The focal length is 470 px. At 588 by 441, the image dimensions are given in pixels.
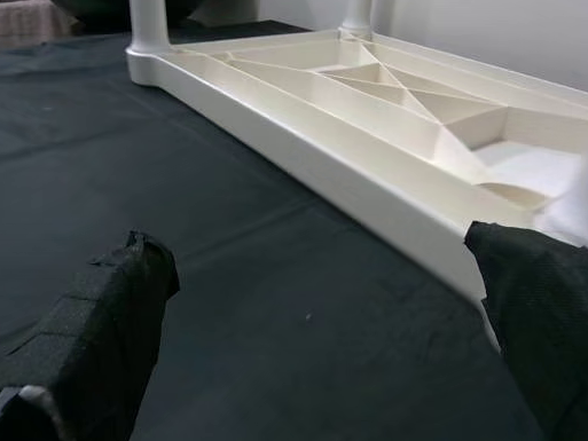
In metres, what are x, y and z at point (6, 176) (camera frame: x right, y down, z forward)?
(-0.215, -0.033, 0.348)

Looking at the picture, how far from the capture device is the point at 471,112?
44.6 cm

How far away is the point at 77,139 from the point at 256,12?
66.6cm

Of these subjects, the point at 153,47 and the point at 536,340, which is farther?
the point at 153,47

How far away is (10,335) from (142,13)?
1.304 ft

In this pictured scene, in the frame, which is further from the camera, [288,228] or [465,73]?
[465,73]

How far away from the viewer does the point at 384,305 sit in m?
0.26

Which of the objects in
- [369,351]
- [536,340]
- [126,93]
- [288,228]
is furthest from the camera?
[126,93]

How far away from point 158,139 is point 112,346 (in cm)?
37.3

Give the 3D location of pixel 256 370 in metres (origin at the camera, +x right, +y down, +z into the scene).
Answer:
(-0.017, 0.069, 0.218)

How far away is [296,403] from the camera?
20.5 centimetres

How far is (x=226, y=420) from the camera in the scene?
196mm

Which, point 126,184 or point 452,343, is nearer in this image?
point 452,343

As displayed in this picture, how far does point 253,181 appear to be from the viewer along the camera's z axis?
36.8cm

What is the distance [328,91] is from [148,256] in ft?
1.31

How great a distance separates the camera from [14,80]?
1.726 ft

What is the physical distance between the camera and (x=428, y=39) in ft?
2.32

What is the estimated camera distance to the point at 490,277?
95mm

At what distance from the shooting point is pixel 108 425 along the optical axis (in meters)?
0.07

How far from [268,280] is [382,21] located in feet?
2.05

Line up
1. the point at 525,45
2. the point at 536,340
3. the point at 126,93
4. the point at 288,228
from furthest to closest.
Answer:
1. the point at 525,45
2. the point at 126,93
3. the point at 288,228
4. the point at 536,340

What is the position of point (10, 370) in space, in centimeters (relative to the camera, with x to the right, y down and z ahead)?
(-3.6, 1.9, 6.1)

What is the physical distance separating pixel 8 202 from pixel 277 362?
0.23m
